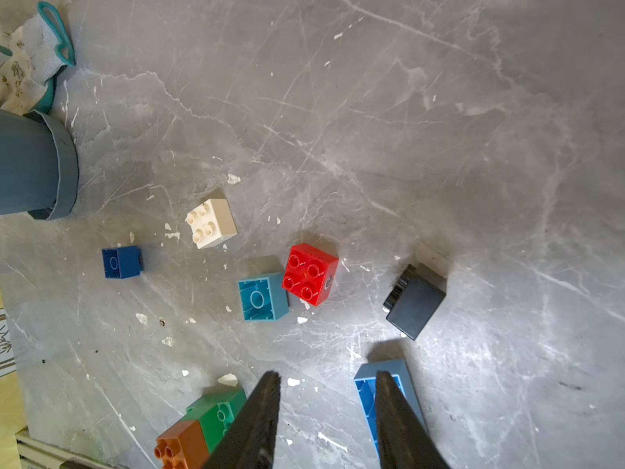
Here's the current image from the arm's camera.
Q: Along the approach direction, how far is the white brick @ column 211, row 224 past the fingertips? Tell me briefly.
A: 140 millimetres more.
Q: With 200 millimetres more along my pointing direction, would I still be short of the red brick @ column 308, row 273? Yes or no?
A: No
Q: Is the red brick @ column 308, row 273 within 39 millimetres of the gripper's line of approach? Yes or no?
A: Yes
Q: Checking alignment with the white brick @ column 211, row 224: does the arm go left or right? Tell me briefly.
A: My answer: left.
